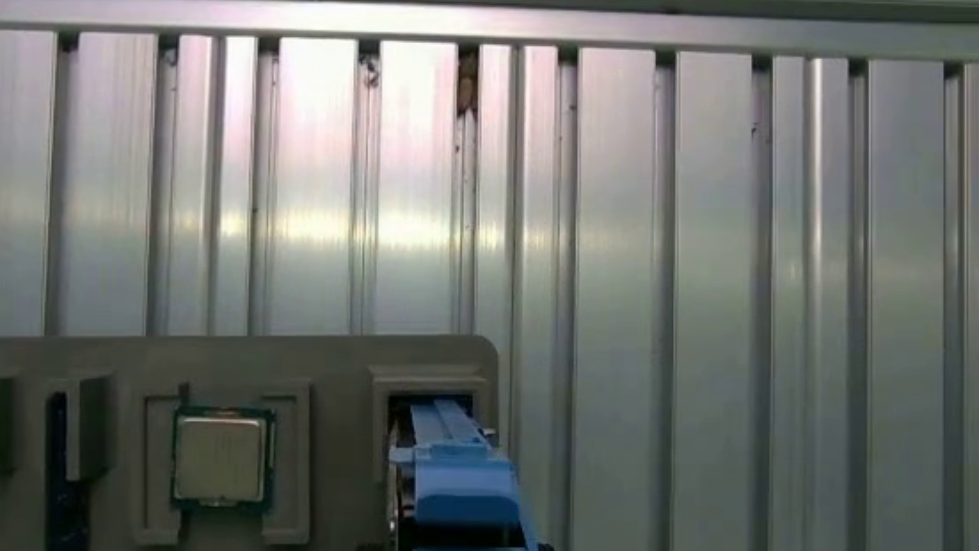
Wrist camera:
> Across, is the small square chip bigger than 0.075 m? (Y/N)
N
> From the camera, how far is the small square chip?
0.254 m.
